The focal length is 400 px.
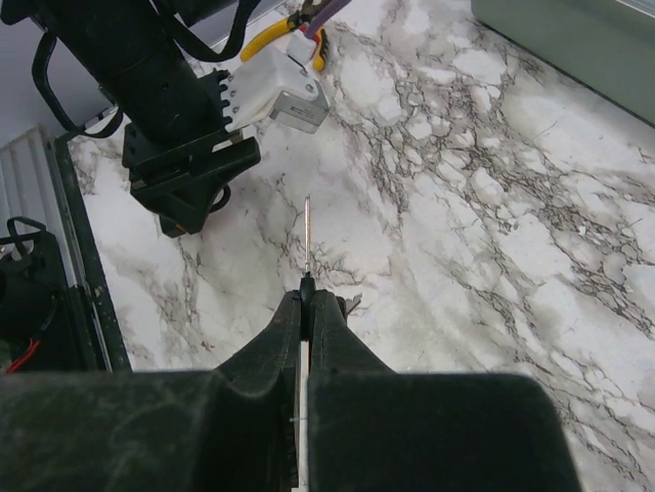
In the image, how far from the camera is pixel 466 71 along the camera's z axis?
415 millimetres

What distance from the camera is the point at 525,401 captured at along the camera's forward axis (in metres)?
0.032

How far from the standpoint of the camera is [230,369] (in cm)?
8.1

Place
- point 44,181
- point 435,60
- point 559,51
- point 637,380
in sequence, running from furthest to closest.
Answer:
1. point 44,181
2. point 435,60
3. point 559,51
4. point 637,380

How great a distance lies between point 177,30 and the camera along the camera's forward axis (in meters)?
0.248

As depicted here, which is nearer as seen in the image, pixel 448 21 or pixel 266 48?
pixel 266 48

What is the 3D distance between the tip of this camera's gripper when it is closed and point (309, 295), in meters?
0.009

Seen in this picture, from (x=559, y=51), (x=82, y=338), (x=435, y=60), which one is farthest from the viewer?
(x=435, y=60)

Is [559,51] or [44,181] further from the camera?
[44,181]

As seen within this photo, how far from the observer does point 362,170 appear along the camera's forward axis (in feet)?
1.307

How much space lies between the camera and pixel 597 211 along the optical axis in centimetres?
32.6

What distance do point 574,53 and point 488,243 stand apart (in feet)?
0.618

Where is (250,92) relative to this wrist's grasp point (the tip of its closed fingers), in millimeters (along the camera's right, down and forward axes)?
(-51, -130, 134)

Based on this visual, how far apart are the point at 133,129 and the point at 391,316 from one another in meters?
0.253

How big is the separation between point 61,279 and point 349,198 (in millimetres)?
327

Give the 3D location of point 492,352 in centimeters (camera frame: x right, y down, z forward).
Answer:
(12.4, 7.9, 30.4)

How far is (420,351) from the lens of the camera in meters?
0.318

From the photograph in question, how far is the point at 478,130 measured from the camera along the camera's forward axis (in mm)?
383

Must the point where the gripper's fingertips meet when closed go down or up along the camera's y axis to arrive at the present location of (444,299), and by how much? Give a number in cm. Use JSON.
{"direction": "down", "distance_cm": 2.2}

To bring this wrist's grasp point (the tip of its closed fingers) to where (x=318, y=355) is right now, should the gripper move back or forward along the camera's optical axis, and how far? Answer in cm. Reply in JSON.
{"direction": "back", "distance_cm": 6.1}

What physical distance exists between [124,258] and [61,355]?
111 millimetres

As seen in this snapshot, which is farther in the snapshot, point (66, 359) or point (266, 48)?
point (66, 359)

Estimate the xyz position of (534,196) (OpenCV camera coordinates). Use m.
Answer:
(0.176, -0.045, 0.344)

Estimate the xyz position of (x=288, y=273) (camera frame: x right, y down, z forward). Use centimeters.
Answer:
(-4.0, 2.2, 37.4)

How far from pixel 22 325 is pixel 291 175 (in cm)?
30.2

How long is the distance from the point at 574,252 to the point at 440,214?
0.110 m

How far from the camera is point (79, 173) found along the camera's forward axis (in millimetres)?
503
